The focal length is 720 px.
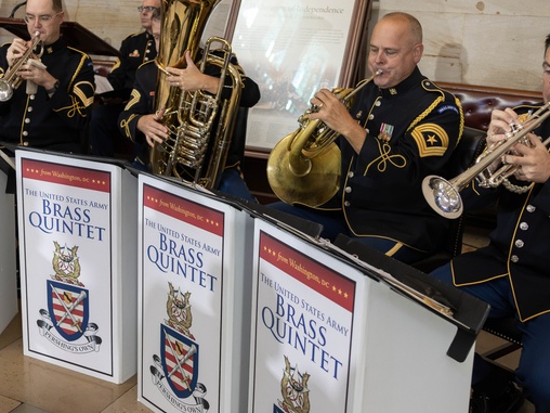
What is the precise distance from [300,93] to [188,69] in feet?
7.21

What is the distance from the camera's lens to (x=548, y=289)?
250cm

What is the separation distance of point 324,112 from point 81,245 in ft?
3.57

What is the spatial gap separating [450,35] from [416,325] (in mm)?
3705

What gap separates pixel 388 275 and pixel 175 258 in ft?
3.21

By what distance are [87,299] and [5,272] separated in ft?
1.98

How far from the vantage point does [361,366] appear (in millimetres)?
1765

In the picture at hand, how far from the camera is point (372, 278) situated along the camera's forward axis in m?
1.72

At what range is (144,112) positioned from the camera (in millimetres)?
3702

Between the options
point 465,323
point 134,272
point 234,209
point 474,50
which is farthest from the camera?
point 474,50

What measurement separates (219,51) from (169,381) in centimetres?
161

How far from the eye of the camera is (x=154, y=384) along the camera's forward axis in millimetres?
2759

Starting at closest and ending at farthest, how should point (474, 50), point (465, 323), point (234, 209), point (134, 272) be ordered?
point (465, 323)
point (234, 209)
point (134, 272)
point (474, 50)

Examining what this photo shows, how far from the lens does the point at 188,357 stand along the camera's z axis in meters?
2.54

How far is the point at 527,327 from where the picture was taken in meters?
2.52

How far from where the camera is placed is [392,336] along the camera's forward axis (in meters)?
1.80

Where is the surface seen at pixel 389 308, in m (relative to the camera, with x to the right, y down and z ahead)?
(0.27, 0.24, 1.77)

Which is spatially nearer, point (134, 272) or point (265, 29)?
point (134, 272)

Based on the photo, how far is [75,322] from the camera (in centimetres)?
299

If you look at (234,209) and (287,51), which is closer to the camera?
(234,209)

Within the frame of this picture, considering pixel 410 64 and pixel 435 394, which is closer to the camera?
pixel 435 394

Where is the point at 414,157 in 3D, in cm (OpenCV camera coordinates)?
(56, -20, 294)

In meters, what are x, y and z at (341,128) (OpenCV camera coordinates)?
(0.26, -0.30, 2.81)
